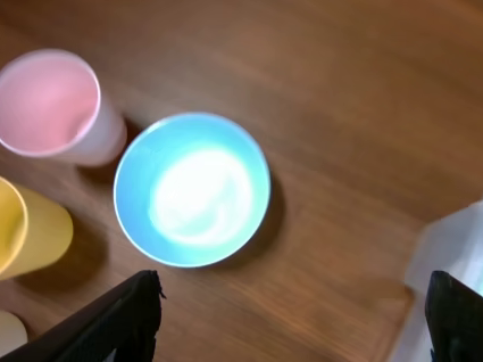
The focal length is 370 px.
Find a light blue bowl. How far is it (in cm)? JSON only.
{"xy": [193, 174], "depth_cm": 33.5}
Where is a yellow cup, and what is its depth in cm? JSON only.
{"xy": [1, 227], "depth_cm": 30.5}
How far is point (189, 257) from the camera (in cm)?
29.8
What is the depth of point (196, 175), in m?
0.335
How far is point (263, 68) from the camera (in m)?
0.372
